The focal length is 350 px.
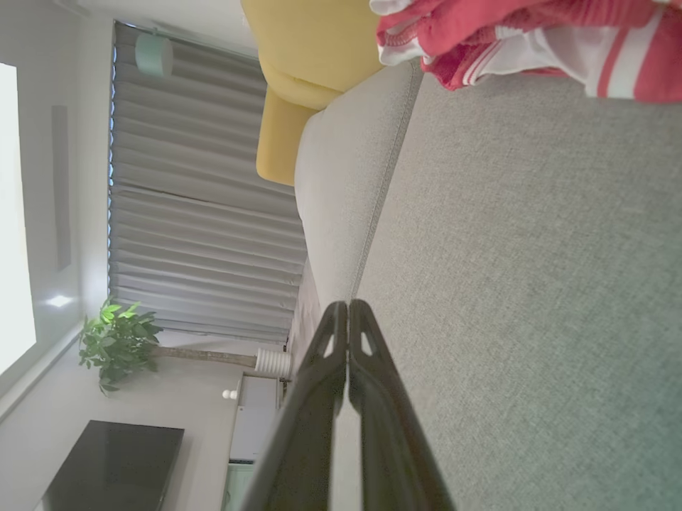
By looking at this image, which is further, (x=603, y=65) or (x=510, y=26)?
(x=510, y=26)

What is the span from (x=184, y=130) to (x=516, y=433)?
392.2 centimetres

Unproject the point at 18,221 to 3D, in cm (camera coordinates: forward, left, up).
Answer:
(263.6, 245.8, 26.0)

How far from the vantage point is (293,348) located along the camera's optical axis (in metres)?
3.759

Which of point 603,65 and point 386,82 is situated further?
point 386,82

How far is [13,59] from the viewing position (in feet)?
8.113

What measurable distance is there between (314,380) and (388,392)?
0.054 ft

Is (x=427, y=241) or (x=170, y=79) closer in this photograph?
(x=427, y=241)

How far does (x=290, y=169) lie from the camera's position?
2.890 metres

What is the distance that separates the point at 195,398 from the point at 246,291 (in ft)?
4.340

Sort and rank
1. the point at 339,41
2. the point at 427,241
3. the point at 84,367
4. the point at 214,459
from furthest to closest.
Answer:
the point at 84,367 > the point at 214,459 > the point at 339,41 > the point at 427,241

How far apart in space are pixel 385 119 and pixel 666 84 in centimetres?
49.7

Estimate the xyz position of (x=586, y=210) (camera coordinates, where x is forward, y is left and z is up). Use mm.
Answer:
(140, -99, 18)

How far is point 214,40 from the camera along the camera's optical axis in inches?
118.69

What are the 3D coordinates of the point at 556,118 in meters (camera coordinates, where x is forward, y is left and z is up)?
(0.167, -0.101, 0.064)

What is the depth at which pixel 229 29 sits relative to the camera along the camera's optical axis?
2.487 metres

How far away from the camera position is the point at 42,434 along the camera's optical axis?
245.7cm

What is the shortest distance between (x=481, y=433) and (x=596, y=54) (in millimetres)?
170

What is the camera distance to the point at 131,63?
3.258 meters

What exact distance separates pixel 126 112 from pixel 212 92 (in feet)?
2.732

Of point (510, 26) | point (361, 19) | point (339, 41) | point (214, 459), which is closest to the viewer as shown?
point (510, 26)

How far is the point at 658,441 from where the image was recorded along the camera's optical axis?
9.9 centimetres

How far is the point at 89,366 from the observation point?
3.196m
